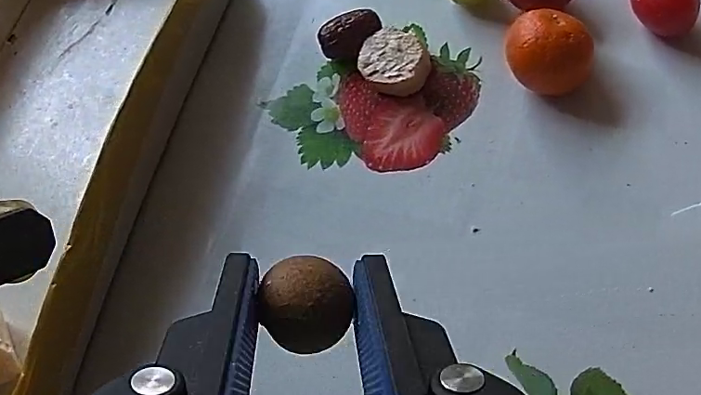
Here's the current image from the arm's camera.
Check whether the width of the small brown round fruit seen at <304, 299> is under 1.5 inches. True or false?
True
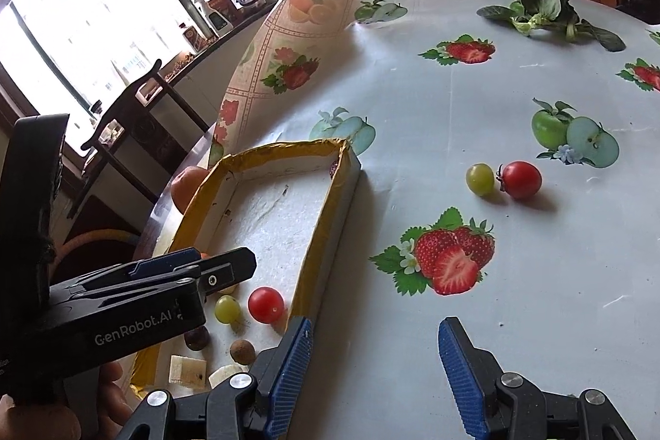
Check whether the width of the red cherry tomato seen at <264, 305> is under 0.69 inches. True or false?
False
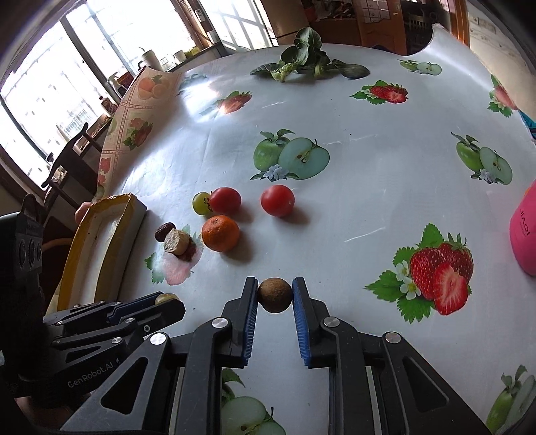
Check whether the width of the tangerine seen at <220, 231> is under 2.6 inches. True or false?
True
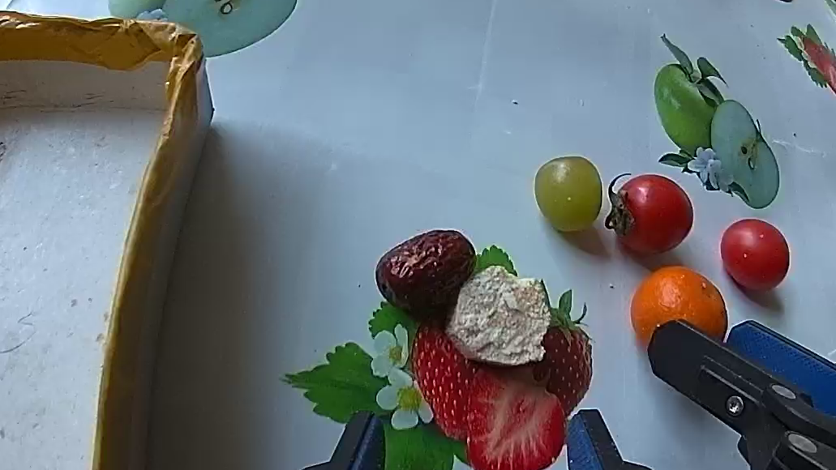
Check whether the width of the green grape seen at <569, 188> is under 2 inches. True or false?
True
